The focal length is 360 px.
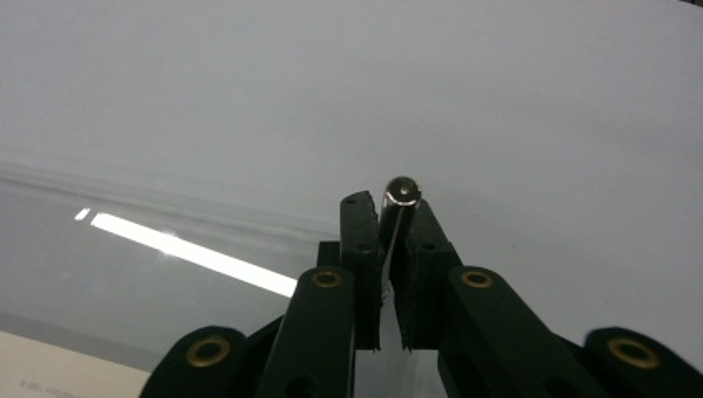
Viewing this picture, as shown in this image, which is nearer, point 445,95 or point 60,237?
point 60,237

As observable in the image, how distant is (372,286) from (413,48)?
140 millimetres

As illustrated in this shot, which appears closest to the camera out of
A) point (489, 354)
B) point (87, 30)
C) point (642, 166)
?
point (489, 354)

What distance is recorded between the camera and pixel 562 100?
0.168 m

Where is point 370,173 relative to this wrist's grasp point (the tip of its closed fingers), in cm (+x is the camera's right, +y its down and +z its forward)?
(-0.1, -1.7, 3.4)

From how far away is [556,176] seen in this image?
149mm

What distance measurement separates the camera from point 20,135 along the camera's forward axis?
15.0 centimetres

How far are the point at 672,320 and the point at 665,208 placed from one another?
46 mm

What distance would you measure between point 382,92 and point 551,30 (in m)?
0.102

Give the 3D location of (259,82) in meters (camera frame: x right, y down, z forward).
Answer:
(-0.042, -0.054, 0.166)

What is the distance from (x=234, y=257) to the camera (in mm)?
129

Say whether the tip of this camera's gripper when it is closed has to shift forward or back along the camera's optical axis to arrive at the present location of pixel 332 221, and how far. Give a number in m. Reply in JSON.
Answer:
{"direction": "forward", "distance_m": 0.024}

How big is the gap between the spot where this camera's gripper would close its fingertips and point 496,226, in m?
0.054

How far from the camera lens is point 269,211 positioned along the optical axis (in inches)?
5.41

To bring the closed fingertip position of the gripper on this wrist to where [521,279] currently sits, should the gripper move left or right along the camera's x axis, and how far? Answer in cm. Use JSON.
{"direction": "right", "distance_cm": 5.2}

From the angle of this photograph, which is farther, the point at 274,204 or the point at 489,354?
the point at 274,204

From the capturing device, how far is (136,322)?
0.118 metres

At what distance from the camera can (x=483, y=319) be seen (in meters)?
0.060

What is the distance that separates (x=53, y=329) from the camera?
0.381 ft

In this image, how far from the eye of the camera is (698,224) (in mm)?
141

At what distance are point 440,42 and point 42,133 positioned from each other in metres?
0.185

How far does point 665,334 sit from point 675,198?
5.8 cm

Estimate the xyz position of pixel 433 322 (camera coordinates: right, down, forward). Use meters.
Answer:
(0.018, 0.027, 0.078)

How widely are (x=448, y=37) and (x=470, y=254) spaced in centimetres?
11.5

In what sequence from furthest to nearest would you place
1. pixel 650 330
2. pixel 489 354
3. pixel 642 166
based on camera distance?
1. pixel 642 166
2. pixel 650 330
3. pixel 489 354

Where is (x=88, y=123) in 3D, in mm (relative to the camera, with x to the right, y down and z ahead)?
(-112, -32, 153)

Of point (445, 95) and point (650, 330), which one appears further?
point (445, 95)
